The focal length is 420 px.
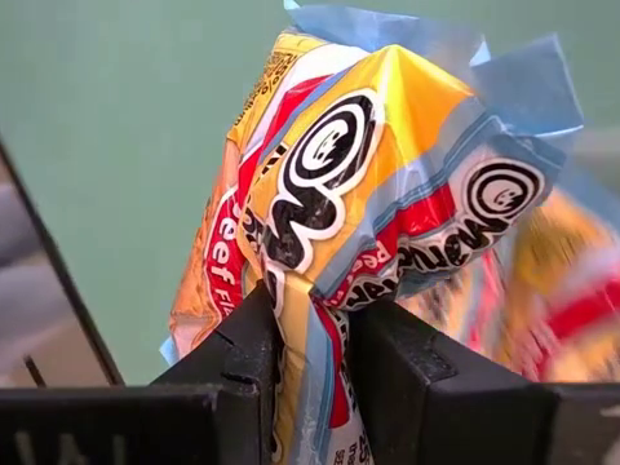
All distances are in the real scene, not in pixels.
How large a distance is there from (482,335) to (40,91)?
35.0cm

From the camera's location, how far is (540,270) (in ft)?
0.613

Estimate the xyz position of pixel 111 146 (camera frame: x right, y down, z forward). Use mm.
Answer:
(-148, -64, 302)

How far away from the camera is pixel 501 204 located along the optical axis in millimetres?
79

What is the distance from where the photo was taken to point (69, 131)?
12.31 inches

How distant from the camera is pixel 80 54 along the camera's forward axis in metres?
0.291

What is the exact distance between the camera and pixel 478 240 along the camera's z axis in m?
0.083

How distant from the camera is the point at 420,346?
71mm

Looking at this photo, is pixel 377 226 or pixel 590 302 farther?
pixel 590 302

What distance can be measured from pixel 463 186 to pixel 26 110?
367mm

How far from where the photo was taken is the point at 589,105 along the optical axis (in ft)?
0.649

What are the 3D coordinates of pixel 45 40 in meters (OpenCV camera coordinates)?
(-0.198, -0.144, 0.299)

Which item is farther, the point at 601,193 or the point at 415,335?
the point at 601,193

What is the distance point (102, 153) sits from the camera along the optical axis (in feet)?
1.005

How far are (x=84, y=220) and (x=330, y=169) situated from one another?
1.027 feet

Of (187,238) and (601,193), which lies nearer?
(601,193)

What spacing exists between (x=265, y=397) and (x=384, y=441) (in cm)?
2.5

